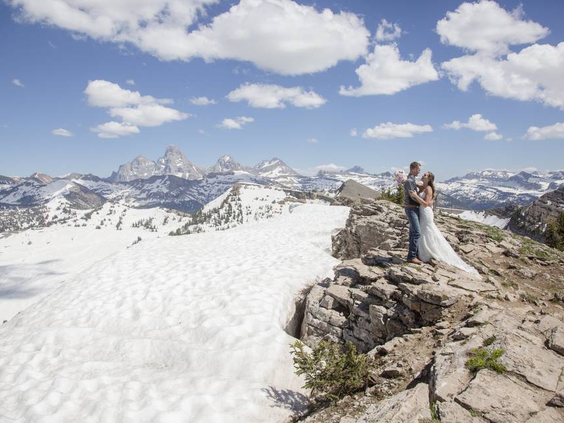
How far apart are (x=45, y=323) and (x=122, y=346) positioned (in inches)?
188

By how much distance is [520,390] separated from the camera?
5.12m

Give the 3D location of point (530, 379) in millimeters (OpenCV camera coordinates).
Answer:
(4518, 3055, 5329)

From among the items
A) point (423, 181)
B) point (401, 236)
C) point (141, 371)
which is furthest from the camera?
point (401, 236)

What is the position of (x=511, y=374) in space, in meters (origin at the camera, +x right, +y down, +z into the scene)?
(4.29, 3.05, 5.49)

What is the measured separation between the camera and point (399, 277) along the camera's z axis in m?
10.1

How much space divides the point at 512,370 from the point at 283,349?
658 centimetres

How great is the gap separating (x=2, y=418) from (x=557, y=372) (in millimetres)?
13113

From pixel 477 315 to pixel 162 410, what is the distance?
867 cm

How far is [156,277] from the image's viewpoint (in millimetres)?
16490

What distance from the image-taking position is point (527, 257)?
13.9 m

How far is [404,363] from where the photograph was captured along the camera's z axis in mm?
7027

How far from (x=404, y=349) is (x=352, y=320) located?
2708 mm

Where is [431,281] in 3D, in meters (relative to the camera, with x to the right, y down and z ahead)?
(4.79, 2.25, 9.47)

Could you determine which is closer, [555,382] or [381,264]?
[555,382]

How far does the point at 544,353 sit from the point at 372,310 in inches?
171

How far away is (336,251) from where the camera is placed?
2353 centimetres

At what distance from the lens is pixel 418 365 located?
678 cm

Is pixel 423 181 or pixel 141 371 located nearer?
pixel 141 371

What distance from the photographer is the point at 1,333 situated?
13778mm

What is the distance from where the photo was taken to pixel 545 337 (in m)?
6.64

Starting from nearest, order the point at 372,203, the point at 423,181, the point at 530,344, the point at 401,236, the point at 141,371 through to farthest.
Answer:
the point at 530,344
the point at 141,371
the point at 423,181
the point at 401,236
the point at 372,203

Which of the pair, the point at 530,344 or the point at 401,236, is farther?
the point at 401,236
